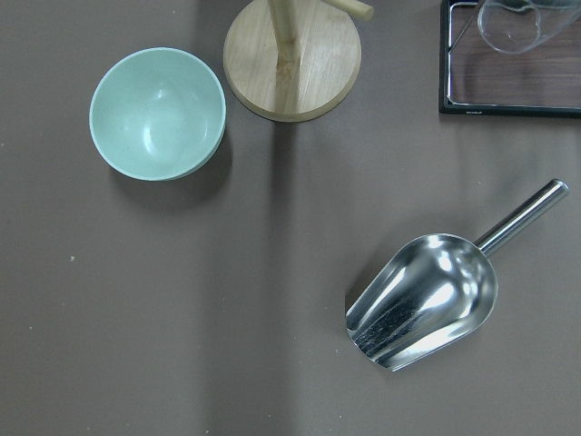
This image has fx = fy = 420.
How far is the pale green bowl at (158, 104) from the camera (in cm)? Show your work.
Real size ≈ 13.1 cm
Edge pixels: (157, 48), (157, 180)
Size in the image = 180 - 48 = 132 px
Distance from the camera = focal length · real size / size in the image = 420 · 13.1 / 132 = 41.7 cm
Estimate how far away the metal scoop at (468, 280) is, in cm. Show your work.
Real size ≈ 8.2 cm
Edge pixels: (444, 235), (487, 316)
Size in the image = √((487 - 444)² + (316 - 235)²) = 92 px
Distance from the camera = focal length · real size / size in the image = 420 · 8.2 / 92 = 37.4 cm
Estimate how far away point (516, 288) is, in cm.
41.9
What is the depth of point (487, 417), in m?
0.41
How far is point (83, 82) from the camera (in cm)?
47.7
